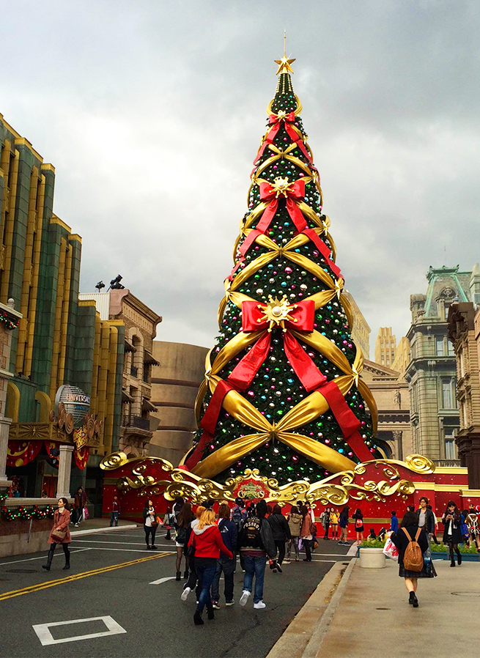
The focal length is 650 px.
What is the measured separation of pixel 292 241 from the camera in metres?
28.5

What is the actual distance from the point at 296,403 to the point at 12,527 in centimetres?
1275

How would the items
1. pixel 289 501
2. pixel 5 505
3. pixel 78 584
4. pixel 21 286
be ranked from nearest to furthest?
pixel 78 584, pixel 5 505, pixel 289 501, pixel 21 286

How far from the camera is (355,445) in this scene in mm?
25625

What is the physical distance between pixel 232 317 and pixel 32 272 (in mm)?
9966

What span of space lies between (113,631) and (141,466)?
19.9 metres

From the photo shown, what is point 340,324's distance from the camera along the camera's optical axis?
28062 millimetres

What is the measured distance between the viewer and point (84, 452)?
93.6 feet

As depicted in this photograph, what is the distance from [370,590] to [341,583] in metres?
0.73

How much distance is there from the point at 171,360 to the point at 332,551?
56.7 meters

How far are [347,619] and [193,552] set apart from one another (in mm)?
2272

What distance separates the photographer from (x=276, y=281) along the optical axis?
2820 centimetres

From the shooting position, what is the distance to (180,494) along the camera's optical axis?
25.7m

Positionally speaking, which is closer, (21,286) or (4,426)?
(4,426)

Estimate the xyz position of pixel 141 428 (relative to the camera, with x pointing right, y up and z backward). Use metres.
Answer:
(-6.98, -7.06, -45.97)

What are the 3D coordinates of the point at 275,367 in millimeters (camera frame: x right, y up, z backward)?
(1456, -1593, -26766)

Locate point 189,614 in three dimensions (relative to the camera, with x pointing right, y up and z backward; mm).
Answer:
(-705, -3977, -9008)

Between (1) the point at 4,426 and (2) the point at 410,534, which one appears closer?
(2) the point at 410,534

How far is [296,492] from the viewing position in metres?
23.9

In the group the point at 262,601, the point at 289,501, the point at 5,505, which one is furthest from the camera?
the point at 289,501

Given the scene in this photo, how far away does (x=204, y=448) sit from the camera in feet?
89.9

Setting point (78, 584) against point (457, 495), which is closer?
point (78, 584)

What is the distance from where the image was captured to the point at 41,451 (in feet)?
91.5
